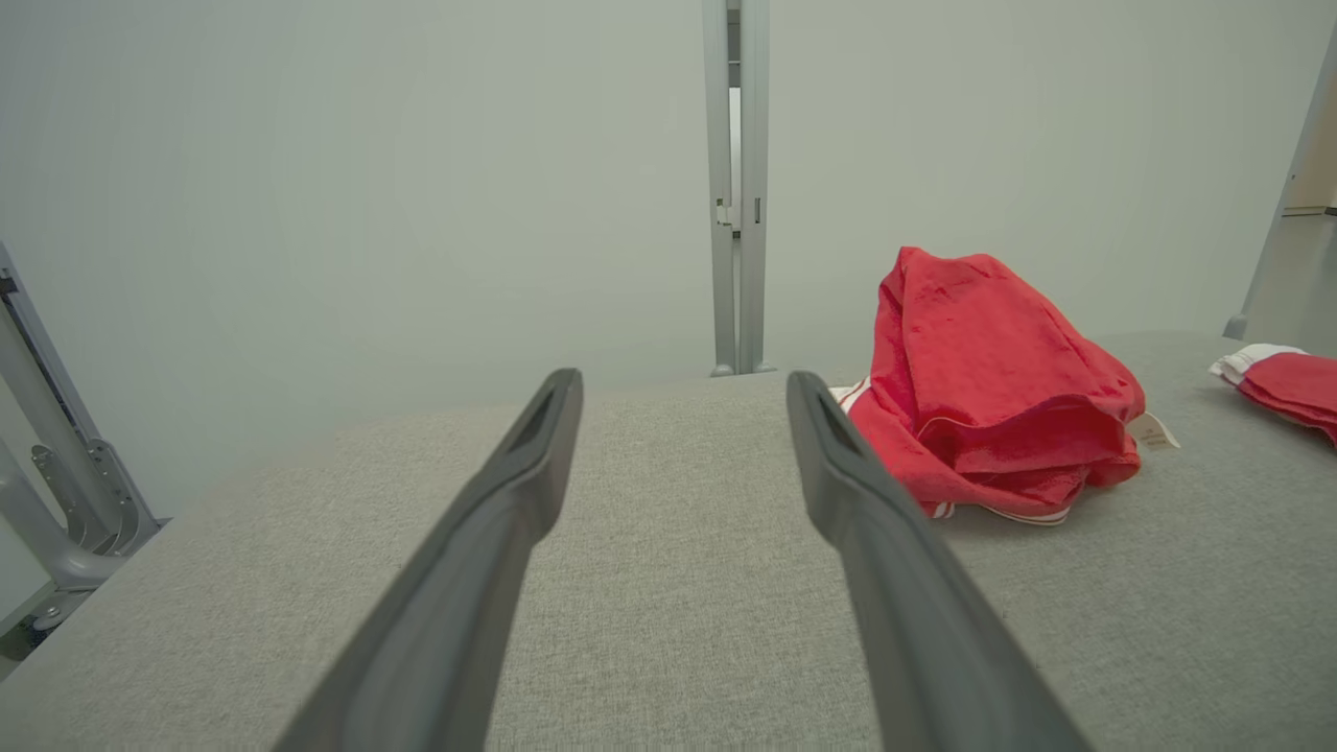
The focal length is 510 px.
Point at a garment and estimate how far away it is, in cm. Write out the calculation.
Location: (990, 408)
Edges: (877, 312), (1082, 488)
Apparent size = sqrt((1082 - 877)^2 + (488 - 312)^2) = 270 px
True size: about 15.2 cm
Distance = focal length * true size / apparent size = 510 * 15.2 / 270 = 28.7 cm
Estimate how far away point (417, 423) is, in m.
0.467
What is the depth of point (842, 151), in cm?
71.5
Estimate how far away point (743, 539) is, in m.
0.293
